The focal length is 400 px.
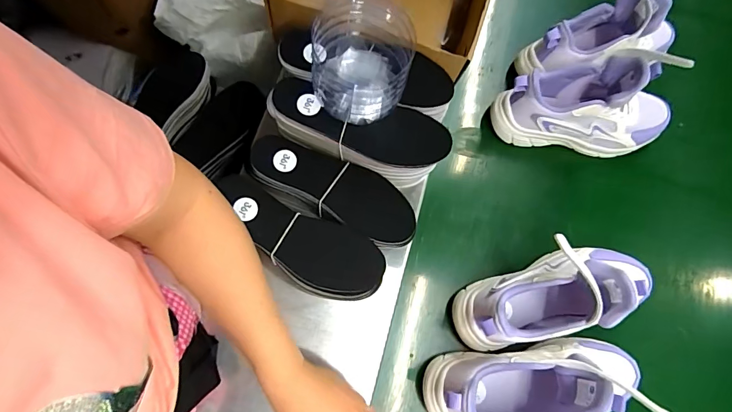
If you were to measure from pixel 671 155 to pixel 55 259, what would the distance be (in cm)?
75.0

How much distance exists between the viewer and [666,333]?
1.766 ft

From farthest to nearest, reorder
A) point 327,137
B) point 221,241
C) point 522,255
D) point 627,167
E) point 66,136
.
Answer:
point 627,167 → point 522,255 → point 327,137 → point 221,241 → point 66,136

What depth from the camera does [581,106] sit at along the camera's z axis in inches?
20.37

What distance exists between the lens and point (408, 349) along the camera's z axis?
51.1 centimetres

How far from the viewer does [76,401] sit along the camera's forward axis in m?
0.202

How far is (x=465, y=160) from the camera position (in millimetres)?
591

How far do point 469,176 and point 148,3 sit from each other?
38.09 inches

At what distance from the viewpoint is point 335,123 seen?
457 millimetres

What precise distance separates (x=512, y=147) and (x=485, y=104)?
7.9cm

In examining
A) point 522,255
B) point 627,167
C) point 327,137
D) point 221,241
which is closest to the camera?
point 221,241

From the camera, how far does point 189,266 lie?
1.085ft

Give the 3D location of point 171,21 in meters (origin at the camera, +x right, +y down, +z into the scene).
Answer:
(-0.440, -0.417, 0.913)

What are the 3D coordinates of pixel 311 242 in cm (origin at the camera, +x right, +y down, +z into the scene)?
(-6.1, 4.1, 45.6)

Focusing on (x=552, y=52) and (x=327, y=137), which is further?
(x=552, y=52)

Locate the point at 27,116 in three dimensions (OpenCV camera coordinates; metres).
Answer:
(-0.150, -0.039, 0.179)

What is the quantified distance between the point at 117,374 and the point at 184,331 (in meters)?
0.184

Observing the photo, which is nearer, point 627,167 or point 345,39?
point 345,39

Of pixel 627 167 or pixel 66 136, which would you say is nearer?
pixel 66 136

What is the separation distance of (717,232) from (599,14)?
351mm

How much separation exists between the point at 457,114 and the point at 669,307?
0.389 meters

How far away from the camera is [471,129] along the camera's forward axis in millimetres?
600

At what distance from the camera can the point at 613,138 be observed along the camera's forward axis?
0.571 metres
